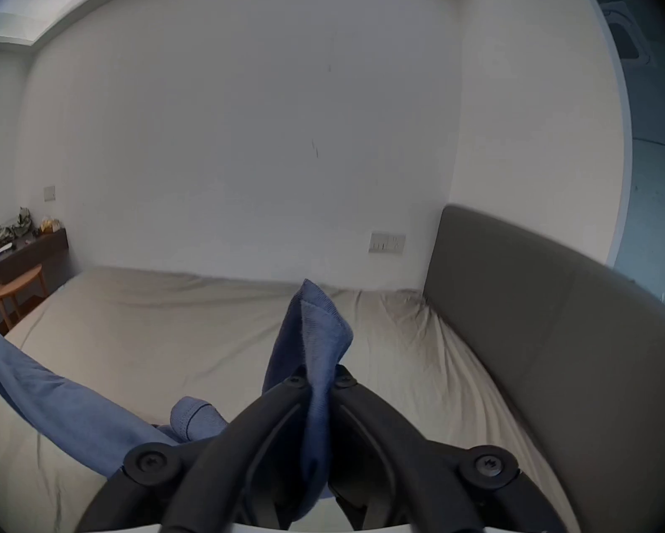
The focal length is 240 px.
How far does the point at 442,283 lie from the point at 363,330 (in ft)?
1.491

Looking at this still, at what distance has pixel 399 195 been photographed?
41.56 inches

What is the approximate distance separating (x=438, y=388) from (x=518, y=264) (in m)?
0.461

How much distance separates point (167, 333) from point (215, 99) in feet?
3.222

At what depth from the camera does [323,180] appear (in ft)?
3.278

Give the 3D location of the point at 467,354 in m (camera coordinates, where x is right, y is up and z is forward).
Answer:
(0.506, -0.329, 0.763)

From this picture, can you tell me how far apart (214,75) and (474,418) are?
1603 millimetres

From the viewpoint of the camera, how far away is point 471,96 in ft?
2.671

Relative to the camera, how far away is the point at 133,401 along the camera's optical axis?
406 mm

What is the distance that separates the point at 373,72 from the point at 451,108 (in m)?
0.419

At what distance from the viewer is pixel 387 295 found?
1173 millimetres

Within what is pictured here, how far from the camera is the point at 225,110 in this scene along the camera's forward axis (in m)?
0.824

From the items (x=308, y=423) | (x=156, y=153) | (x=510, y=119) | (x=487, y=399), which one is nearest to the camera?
(x=308, y=423)

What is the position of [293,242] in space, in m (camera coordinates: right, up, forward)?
(-0.179, 0.110, 1.090)

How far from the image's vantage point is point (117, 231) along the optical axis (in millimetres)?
944

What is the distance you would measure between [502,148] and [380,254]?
744mm

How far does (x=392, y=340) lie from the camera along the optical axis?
84.5cm

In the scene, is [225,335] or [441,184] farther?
[441,184]

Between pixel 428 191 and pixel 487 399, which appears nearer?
pixel 487 399

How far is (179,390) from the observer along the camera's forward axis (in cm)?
49.4

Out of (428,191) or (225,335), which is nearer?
(225,335)

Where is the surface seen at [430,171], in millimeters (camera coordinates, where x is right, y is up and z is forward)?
(474, 451, 1023)

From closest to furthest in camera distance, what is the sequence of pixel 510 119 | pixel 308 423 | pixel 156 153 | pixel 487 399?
pixel 308 423
pixel 487 399
pixel 510 119
pixel 156 153
